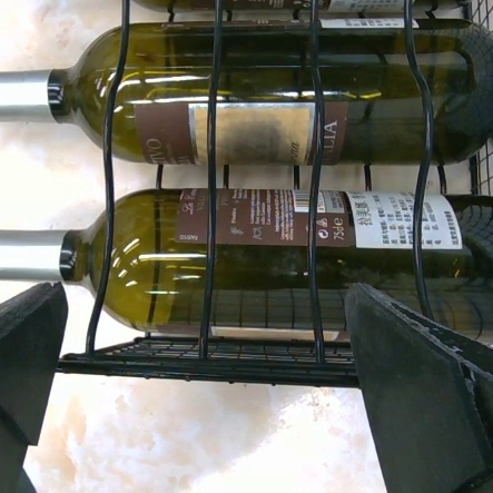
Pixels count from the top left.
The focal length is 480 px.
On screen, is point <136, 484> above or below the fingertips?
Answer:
below
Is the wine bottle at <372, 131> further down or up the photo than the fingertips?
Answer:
up
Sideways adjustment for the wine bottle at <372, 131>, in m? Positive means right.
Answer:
0.081
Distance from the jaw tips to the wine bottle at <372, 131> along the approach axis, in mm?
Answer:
106
